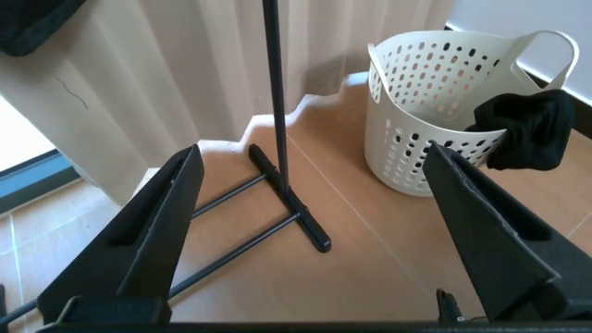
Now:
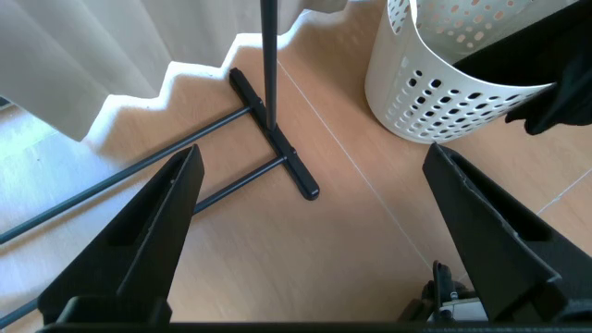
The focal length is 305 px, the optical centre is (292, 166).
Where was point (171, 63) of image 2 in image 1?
[200, 141]
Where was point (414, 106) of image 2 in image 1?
[404, 160]
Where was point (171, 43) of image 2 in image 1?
[200, 124]
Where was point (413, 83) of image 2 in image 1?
[398, 139]
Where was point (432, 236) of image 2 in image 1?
[444, 282]
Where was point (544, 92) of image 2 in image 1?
[506, 137]
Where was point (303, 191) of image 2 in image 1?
[316, 243]
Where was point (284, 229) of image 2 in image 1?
[300, 280]
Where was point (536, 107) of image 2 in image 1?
[504, 150]
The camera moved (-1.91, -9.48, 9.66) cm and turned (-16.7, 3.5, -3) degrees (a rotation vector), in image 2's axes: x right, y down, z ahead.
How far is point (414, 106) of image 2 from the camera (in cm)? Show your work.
In image 1: (404, 160)
Lens distortion: small
Without the rotation = (404, 160) rotated by (16.7, -3.5, 3) degrees = (390, 75)
Shift in y = 75 - 106 = -31 px
Pixels from centre = 75 - 166 = -91 px
Depth = (focal length * move down - pixels from centre * move ahead) / shift = (305 * (-9.48) - (-91) * 9.66) / (-31) = (-2891.4 - (-879.06)) / (-31) = -2012.34 / (-31) = 64.9 cm
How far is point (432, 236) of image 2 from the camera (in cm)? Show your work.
In image 1: (444, 282)
Lens distortion: small
Without the rotation = (444, 282) rotated by (16.7, -3.5, 3) degrees = (409, 193)
Shift in y = 193 - 236 = -43 px
Pixels from centre = 193 - 166 = 27 px
Depth = (focal length * move down - pixels from centre * move ahead) / shift = (305 * (-9.48) - 27 * 9.66) / (-43) = (-2891.4 - 260.82) / (-43) = -3152.22 / (-43) = 73.3 cm
